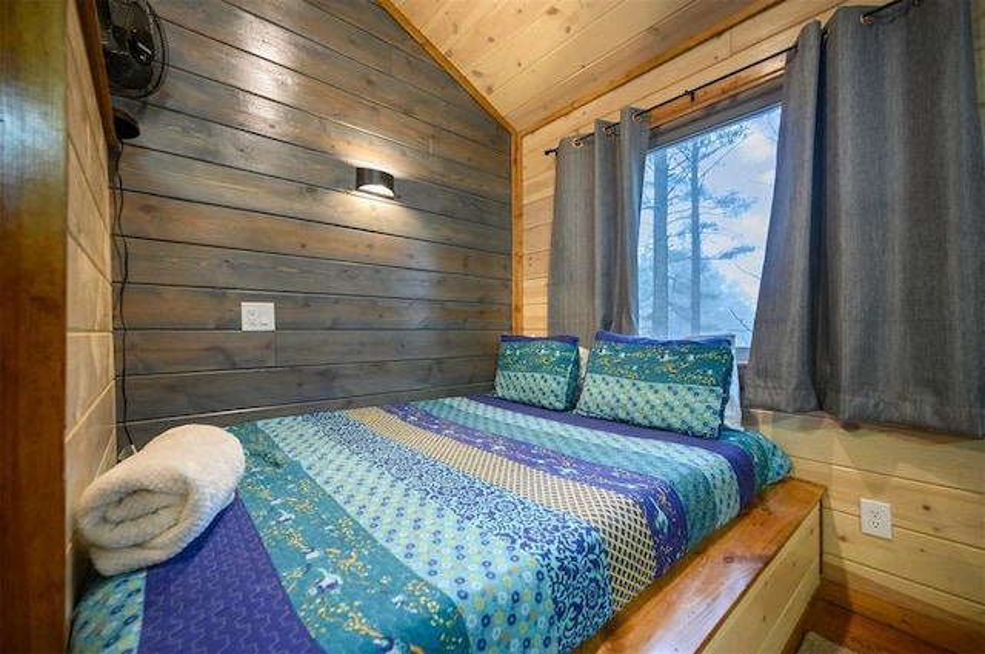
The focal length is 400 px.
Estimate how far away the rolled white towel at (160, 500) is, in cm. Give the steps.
Opposite edges: (88, 554), (243, 446)
Real size ≈ 32.4 cm
Size in pixels = √((243 - 88)² + (554 - 446)²) = 189 px
Depth = focal length · real size / size in pixels = 400 · 32.4 / 189 = 68.6 cm
